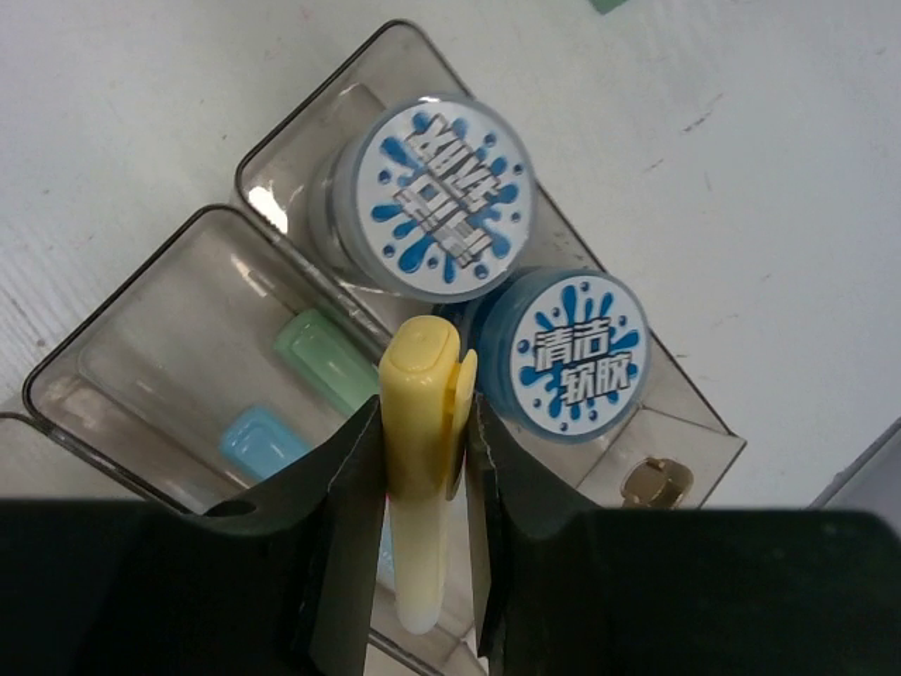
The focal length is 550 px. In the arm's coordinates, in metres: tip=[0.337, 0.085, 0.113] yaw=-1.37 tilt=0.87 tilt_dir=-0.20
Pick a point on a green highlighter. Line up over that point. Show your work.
Green highlighter: pixel (311, 344)
Going straight down, the gripper lands at: (353, 368)
Gap right in the picture ≈ -0.016 m
Gap up in the picture ≈ 0.009 m
Picture right, in the arm's axes = (cos(yaw), sin(yaw)) = (cos(-1.37), sin(-1.37)) = (0.199, -0.980)
Picture up, in the arm's axes = (-sin(yaw), cos(yaw)) = (0.980, 0.199)
Move = gap right * picture right + gap up * picture up = -0.016 * (0.199, -0.980) + 0.009 * (0.980, 0.199) = (0.006, 0.017) m
Target = tip + move = (0.337, 0.085) + (0.006, 0.017) = (0.343, 0.102) m
Length of the move = sqrt(0.006^2 + 0.017^2) = 0.018 m
Lined up already (within 0.02 m)? 0.018 < 0.02, so yes
